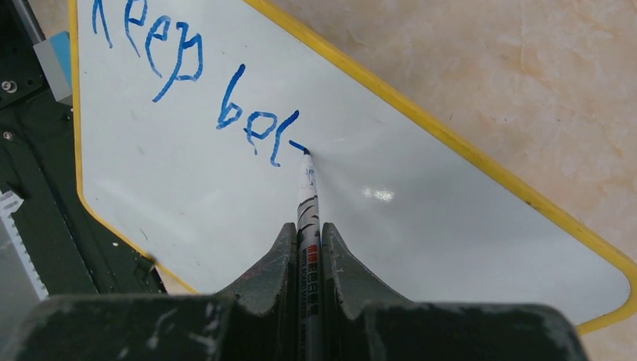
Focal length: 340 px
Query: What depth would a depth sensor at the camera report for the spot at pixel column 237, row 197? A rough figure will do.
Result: about 9 inches
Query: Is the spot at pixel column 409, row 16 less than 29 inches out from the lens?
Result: yes
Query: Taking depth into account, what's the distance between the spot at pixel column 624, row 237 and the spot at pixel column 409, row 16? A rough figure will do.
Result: about 13 inches
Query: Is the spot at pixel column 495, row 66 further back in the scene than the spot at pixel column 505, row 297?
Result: yes
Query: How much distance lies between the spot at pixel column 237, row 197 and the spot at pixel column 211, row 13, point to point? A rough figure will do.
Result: about 5 inches
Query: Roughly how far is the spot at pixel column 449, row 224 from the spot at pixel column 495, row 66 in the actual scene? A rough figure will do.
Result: about 10 inches
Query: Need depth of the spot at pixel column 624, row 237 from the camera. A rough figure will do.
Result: about 13 inches
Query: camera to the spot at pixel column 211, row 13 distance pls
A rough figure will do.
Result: about 7 inches
